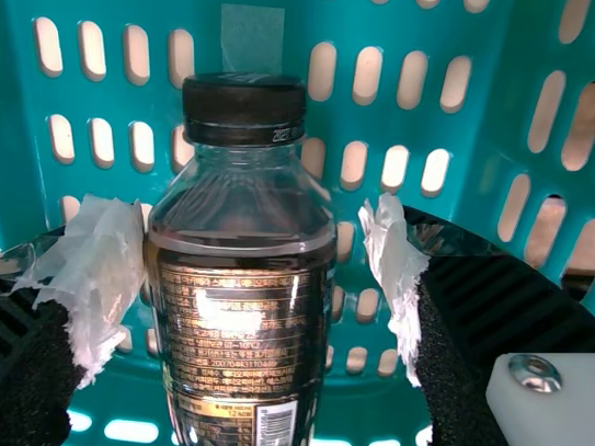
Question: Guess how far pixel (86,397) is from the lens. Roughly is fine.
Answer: around 216 millimeters

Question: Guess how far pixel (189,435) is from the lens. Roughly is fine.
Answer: around 146 millimeters

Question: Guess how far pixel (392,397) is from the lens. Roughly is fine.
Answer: around 232 millimeters

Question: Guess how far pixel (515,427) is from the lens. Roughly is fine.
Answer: around 63 millimeters

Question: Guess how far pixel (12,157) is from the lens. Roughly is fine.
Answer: around 167 millimeters

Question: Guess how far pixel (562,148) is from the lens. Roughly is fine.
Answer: around 138 millimeters

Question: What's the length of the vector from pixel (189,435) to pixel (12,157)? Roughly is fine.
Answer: around 128 millimeters

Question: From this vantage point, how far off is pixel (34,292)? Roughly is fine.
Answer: around 90 millimeters

